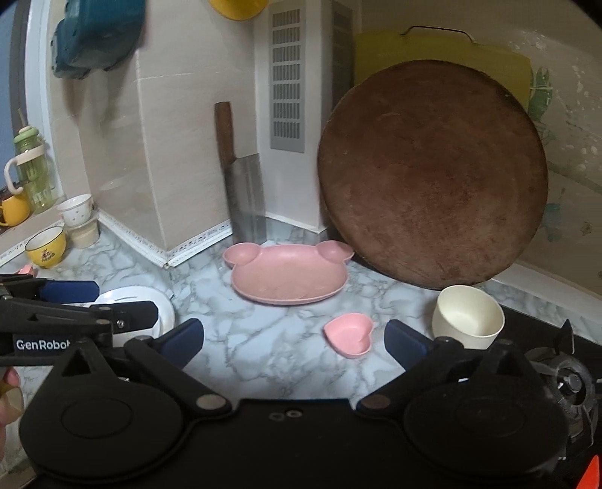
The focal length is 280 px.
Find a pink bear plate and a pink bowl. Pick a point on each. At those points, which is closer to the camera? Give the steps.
Pink bear plate: at (281, 274), depth ≈ 50.1 cm
Pink bowl: at (348, 331), depth ≈ 38.4 cm
Compare the depths: 38.4 < 50.1
Closer: pink bowl
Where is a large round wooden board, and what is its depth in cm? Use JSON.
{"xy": [433, 170], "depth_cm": 35.6}
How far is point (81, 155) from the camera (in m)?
0.583
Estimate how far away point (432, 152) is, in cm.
34.3
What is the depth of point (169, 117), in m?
0.353
